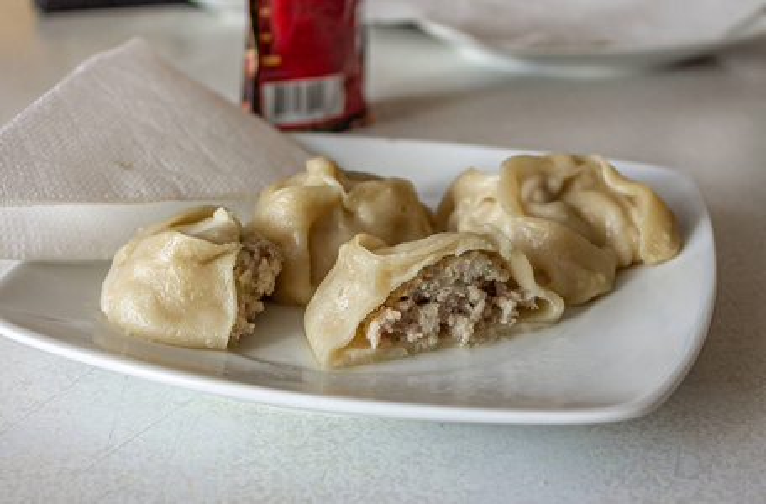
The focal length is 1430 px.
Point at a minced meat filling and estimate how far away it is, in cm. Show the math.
Pixel: (449, 303)
Edge pixels: (363, 330), (514, 283)
Apparent span = √((514 - 363)² + (330 - 283)²) = 158 px
Physical span ≈ 5.0 cm
Depth = focal length × physical span / apparent span = 1430 × 5.0 / 158 = 45.3 cm
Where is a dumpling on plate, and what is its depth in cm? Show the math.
Pixel: (422, 296)
Edge pixels: (304, 316), (553, 293)
Apparent span = √((553 - 304)² + (316 - 293)²) = 250 px
Physical span ≈ 7.9 cm
Depth = focal length × physical span / apparent span = 1430 × 7.9 / 250 = 45.2 cm
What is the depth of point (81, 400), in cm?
43.9
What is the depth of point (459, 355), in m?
0.449
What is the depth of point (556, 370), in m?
0.434
